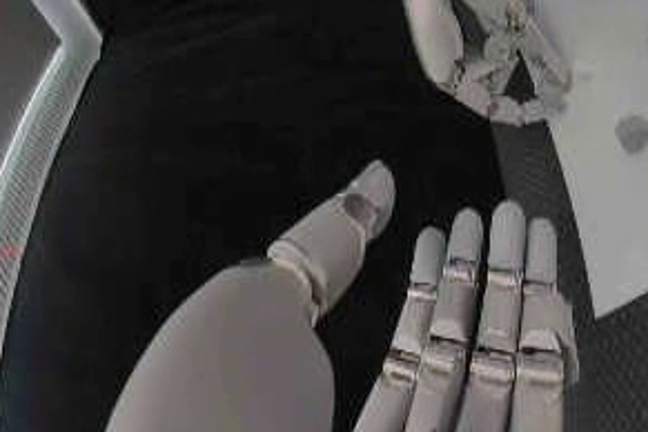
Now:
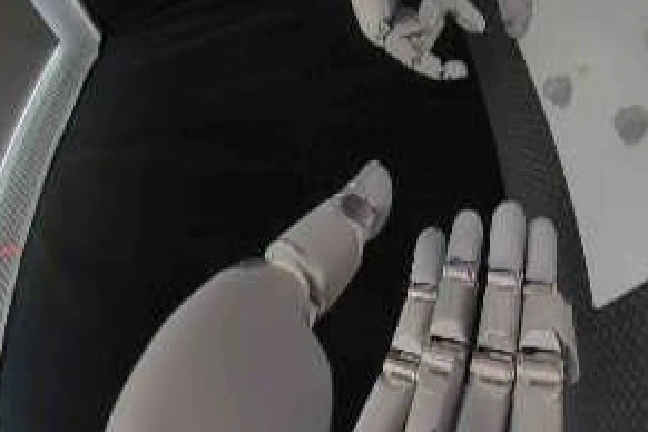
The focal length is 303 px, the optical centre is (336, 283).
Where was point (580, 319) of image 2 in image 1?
[581, 328]
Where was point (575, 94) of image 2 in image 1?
[577, 101]
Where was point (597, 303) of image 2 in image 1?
[598, 313]
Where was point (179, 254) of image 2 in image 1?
[180, 256]
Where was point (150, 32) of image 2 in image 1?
[151, 32]
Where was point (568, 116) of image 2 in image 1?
[570, 122]
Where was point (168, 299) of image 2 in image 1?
[169, 300]
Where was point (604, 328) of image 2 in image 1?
[605, 337]
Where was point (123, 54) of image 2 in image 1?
[124, 55]
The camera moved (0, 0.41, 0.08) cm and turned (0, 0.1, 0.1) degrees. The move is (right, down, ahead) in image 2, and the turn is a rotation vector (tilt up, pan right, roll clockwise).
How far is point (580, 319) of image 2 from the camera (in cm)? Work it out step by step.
In image 1: (581, 328)
Lens distortion: too large to triangulate
Depth by eye ≈ 21.9 cm
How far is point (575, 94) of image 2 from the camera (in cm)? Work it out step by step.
In image 1: (577, 101)
Lens distortion: too large to triangulate
Depth by eye ≈ 18.6 cm
